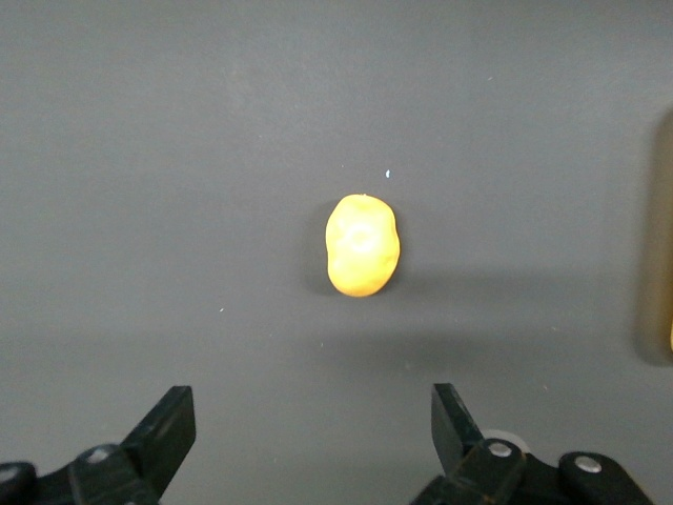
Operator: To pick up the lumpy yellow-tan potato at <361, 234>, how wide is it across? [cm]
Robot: roughly 6.5 cm
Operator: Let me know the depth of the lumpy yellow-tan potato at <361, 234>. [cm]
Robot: roughly 35.7 cm
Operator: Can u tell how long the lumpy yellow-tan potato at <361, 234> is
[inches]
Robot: roughly 3.6 in
